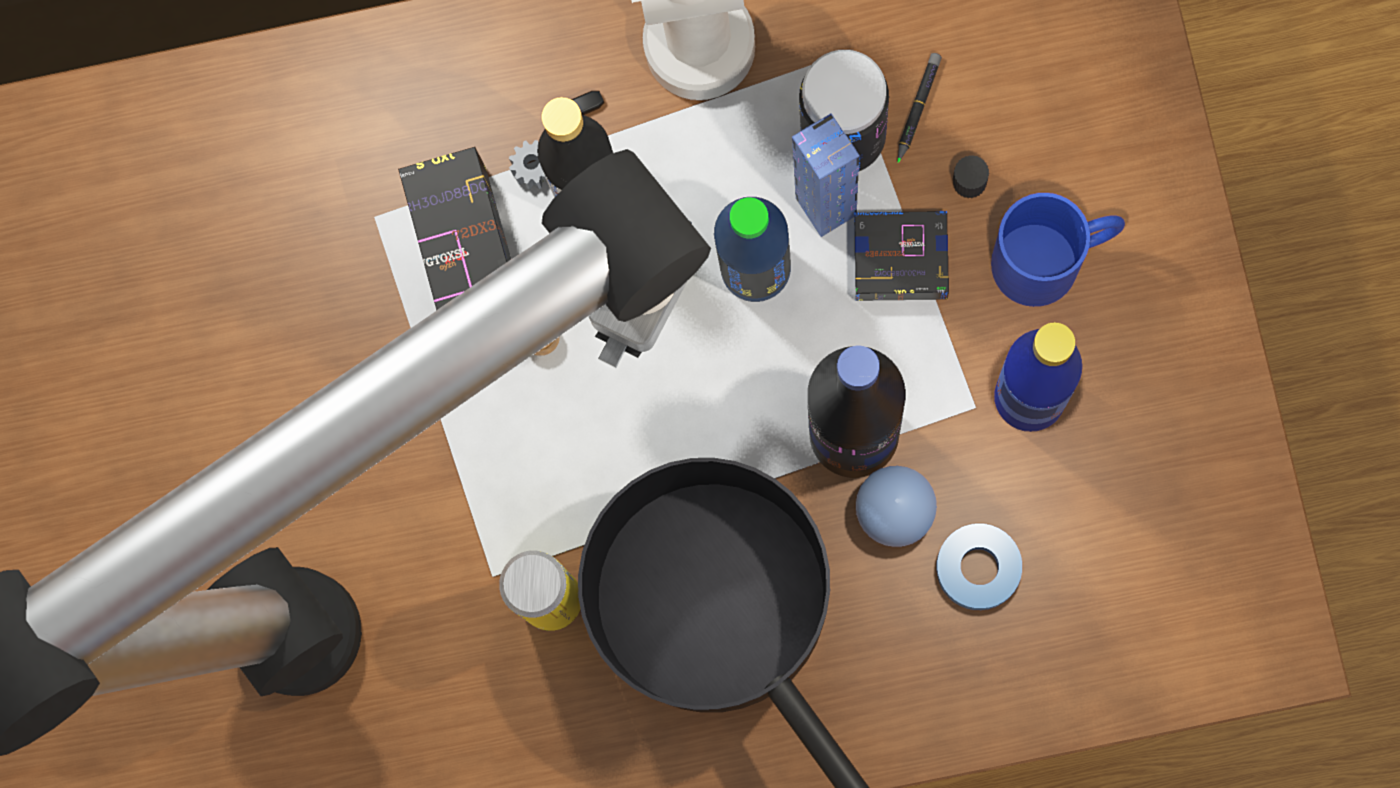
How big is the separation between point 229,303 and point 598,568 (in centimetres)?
40.2

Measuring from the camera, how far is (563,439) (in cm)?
205.1

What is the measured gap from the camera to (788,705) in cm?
188.4

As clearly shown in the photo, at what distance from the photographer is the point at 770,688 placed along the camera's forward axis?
6.202 ft

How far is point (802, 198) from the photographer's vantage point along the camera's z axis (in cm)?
203.8

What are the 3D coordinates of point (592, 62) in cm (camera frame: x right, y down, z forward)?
(-9.4, -29.0, 211.2)

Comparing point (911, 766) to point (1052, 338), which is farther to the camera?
point (911, 766)

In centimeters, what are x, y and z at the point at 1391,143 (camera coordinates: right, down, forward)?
(81.2, -29.4, 283.5)

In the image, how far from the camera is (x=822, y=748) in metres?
1.869

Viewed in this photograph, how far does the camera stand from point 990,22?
2099 mm

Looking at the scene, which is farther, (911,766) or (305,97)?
(305,97)

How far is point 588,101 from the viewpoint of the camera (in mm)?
2095

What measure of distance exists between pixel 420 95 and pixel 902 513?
565mm

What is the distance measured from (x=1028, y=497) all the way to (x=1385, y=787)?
911 mm

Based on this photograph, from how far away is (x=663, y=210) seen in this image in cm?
163.6

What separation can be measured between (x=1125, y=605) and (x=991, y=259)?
31.4cm

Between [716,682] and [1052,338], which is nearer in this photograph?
[1052,338]

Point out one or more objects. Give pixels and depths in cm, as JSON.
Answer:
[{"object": "pot", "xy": [712, 594], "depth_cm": 201.7}]
